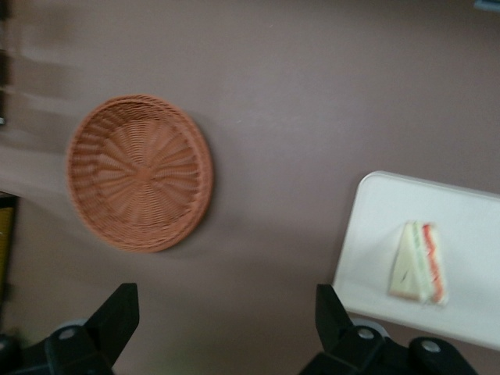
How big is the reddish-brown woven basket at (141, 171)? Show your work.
Physical span ≈ 29.0 cm
Opposite edges: (134, 95), (145, 252)
Span in the image = √((145 - 134)² + (252 - 95)²) = 157 px
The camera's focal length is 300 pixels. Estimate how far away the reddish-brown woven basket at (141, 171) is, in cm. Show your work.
Depth = focal length × physical span / span in the image = 300 × 29.0 / 157 = 55.4 cm
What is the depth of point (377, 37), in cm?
52.9
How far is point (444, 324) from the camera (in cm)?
55.7
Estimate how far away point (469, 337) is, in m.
0.55
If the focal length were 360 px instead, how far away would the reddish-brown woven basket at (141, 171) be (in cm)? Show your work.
Depth = focal length × physical span / span in the image = 360 × 29.0 / 157 = 66.5 cm
